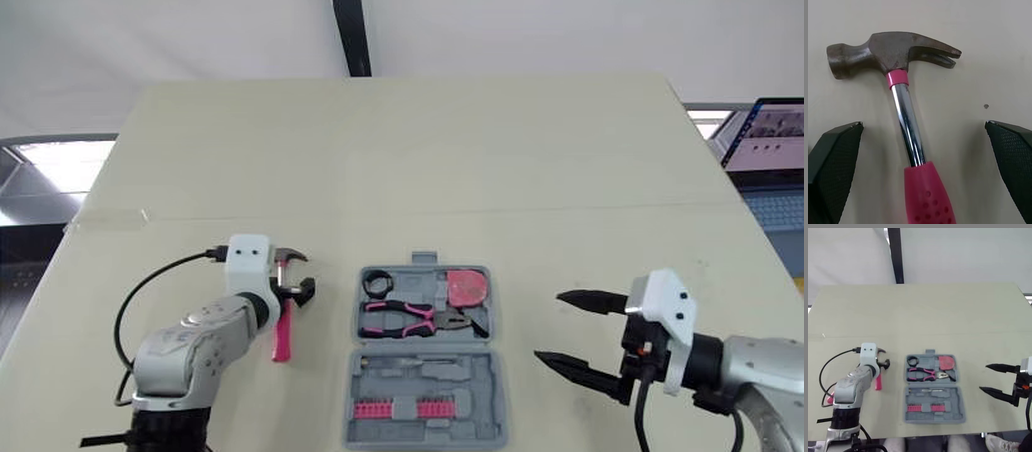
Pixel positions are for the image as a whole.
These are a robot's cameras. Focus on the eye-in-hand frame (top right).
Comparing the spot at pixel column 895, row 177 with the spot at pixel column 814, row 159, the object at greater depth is the spot at pixel column 895, row 177.
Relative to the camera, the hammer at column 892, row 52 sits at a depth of 105 millimeters.
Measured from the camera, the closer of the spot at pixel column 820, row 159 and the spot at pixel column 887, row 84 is the spot at pixel column 820, row 159.
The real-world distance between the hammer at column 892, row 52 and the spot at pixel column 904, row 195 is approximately 79 millimeters.
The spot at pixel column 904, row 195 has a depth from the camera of 95 millimeters.
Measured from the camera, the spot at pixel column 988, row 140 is 109 millimeters away.
